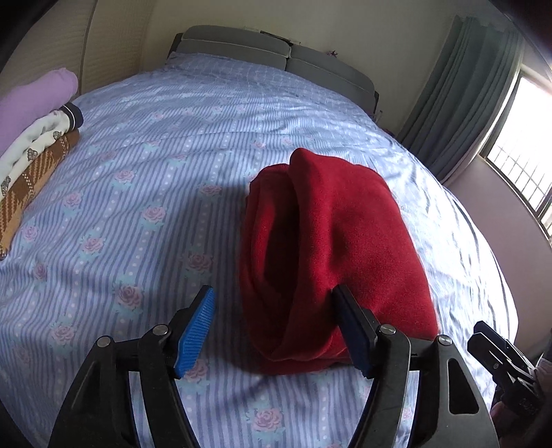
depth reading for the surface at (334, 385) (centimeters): 13.7
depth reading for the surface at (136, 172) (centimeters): 19.9
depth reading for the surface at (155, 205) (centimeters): 18.6
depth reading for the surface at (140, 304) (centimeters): 12.8
